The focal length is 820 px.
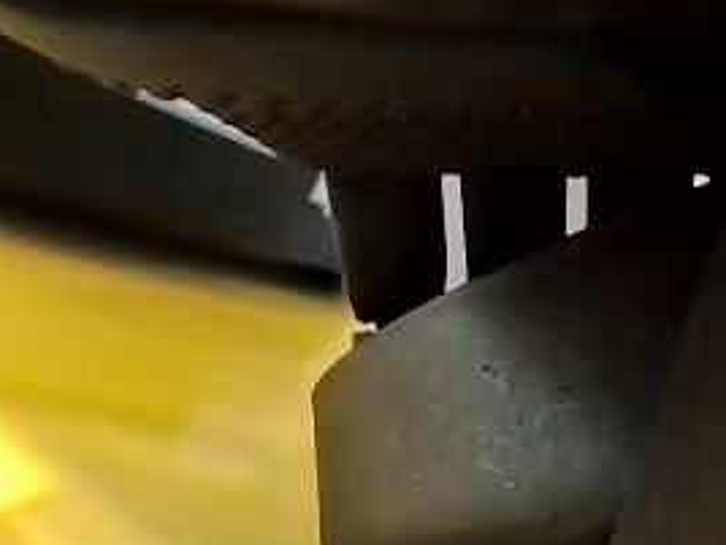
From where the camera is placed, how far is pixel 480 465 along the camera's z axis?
3.25 inches

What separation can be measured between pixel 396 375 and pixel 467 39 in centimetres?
4.6

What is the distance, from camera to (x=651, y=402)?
0.071m

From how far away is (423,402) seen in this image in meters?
0.089

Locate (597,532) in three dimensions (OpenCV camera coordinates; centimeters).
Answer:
(2.2, 2.5, 7.5)

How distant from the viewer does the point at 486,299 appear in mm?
87

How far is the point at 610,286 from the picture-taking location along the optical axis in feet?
0.253

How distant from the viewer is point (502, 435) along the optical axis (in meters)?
0.082

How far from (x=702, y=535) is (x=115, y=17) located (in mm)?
55

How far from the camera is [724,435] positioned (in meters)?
0.059

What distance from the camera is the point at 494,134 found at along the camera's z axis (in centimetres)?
6.4

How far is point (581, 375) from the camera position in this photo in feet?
0.254

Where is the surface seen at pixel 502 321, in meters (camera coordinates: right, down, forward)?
(0.014, 0.005, 0.085)

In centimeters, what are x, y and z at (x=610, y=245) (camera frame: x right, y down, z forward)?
(2.4, -0.3, 7.8)
